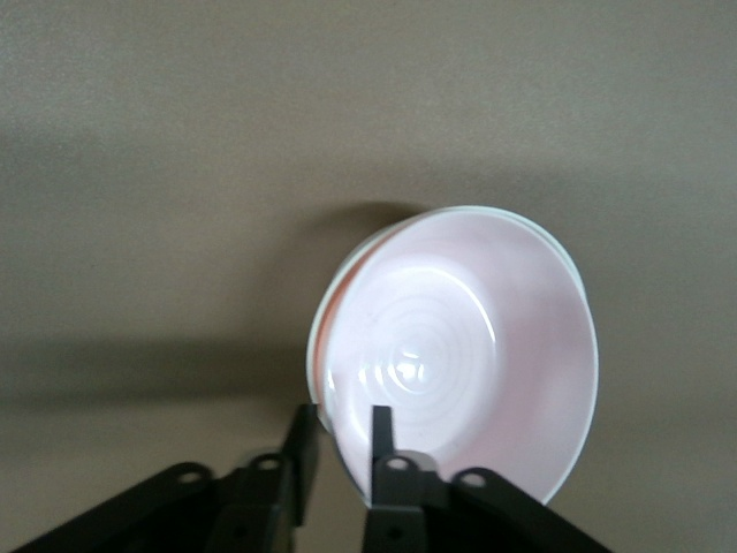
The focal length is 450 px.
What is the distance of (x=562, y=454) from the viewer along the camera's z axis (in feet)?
0.600

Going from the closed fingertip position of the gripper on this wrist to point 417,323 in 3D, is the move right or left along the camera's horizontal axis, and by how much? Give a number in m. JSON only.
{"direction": "right", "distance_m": 0.030}

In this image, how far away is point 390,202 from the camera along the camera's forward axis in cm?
19.9

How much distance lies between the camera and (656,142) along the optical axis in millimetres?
220

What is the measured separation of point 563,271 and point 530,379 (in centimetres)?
5.2

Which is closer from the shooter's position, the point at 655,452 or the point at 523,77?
the point at 523,77

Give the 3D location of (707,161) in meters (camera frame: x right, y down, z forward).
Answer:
(0.174, -0.062, 0.229)

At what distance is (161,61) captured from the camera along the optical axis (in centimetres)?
16.6

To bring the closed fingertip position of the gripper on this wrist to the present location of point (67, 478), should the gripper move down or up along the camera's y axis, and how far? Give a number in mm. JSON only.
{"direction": "down", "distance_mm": 27}

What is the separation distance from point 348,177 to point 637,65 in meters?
0.147

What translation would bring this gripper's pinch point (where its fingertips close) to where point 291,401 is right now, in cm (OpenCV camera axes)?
(-2.8, -0.5, 4.9)

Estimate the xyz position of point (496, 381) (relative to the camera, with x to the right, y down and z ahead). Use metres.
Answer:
(0.056, 0.045, 0.200)

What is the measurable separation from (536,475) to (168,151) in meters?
0.198

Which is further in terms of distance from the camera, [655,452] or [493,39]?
[655,452]

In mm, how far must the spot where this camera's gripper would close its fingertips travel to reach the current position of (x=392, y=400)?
38

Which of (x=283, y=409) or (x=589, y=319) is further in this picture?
(x=283, y=409)

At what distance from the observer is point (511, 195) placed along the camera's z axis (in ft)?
0.688

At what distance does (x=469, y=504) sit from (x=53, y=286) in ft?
0.579

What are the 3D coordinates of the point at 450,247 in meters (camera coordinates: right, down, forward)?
(0.032, -0.014, 0.179)

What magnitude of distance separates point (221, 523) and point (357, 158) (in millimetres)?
145

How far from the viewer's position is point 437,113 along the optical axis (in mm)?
193

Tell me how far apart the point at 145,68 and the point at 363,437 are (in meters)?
0.167

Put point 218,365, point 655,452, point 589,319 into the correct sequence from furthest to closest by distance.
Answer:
point 655,452 > point 218,365 > point 589,319

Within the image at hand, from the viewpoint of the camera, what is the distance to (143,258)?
0.601 ft

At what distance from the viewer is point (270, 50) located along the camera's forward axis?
6.80 inches

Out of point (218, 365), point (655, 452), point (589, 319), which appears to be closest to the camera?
point (589, 319)

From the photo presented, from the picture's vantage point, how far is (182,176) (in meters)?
0.178
